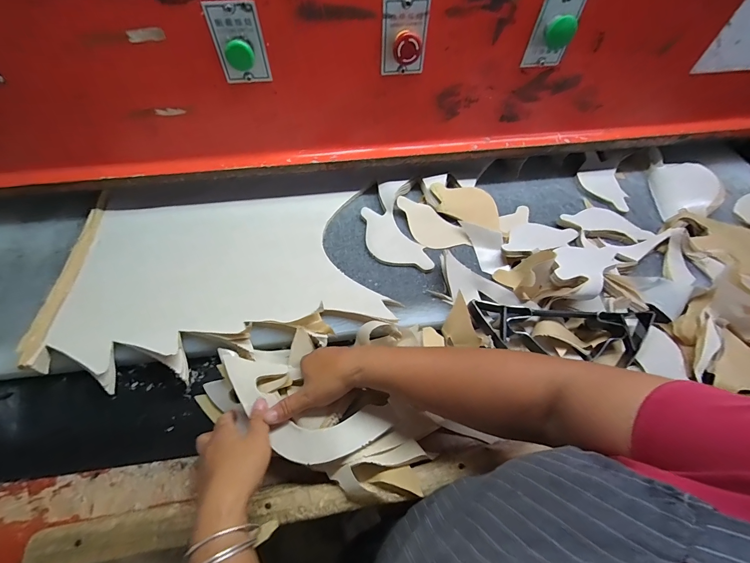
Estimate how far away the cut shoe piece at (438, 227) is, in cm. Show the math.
Opposite edges: (399, 196), (470, 245)
Physical span ≈ 15.7 cm
Span in pixels = √((470 - 399)² + (245 - 196)²) = 86 px
Focal length ≈ 330 px
Distance from the camera = focal length × physical span / span in pixels = 330 × 15.7 / 86 = 60.2 cm
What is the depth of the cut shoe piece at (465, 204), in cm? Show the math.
Opposite edges: (431, 192), (498, 214)
Physical span ≈ 13.0 cm
Span in pixels = √((498 - 431)² + (214 - 192)²) = 71 px
Distance from the camera = focal length × physical span / span in pixels = 330 × 13.0 / 71 = 60.4 cm
